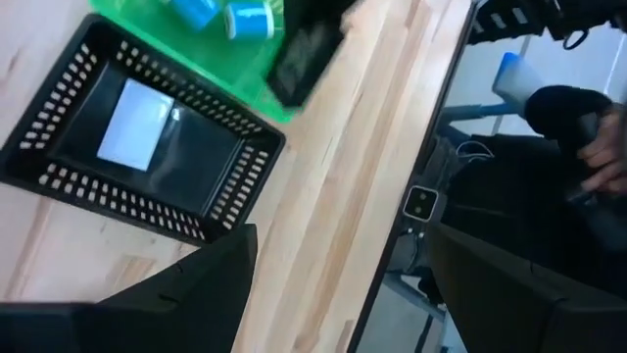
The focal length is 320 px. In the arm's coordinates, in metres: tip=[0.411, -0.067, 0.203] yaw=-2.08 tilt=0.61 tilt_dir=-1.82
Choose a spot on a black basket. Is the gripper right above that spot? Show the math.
Black basket: at (222, 151)
Going straight down, the gripper lands at: (193, 162)
Error right in the image ≈ 0.027 m
Error up in the image ≈ 0.008 m
Image right, in the arm's axes = (cos(yaw), sin(yaw)) = (cos(-2.08), sin(-2.08)) = (-0.487, -0.873)
Image up, in the arm's axes = (-sin(yaw), cos(yaw)) = (0.873, -0.487)
Move = error right × image right + error up × image up = 0.027 × (-0.487, -0.873) + 0.008 × (0.873, -0.487) = (-0.006, -0.027) m
Goal = tip + move = (0.411, -0.067) + (-0.006, -0.027) = (0.405, -0.094) m
Length of the move = √((-0.006)² + (-0.027)²) = 0.028 m
Lined up (within 0.02 m)? 0.028 ≥ 0.02, so no
